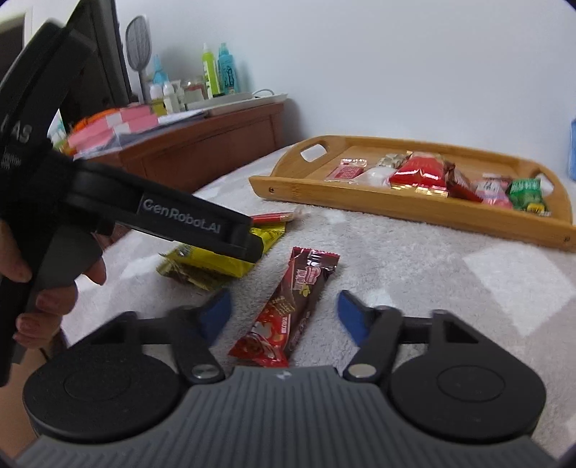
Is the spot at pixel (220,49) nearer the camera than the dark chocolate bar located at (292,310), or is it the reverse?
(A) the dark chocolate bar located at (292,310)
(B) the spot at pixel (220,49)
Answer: (A)
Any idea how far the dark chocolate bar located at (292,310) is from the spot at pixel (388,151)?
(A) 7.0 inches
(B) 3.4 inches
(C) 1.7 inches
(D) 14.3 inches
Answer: (D)
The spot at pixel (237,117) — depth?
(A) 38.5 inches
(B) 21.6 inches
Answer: (B)
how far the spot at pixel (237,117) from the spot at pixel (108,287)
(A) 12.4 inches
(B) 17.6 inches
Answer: (B)
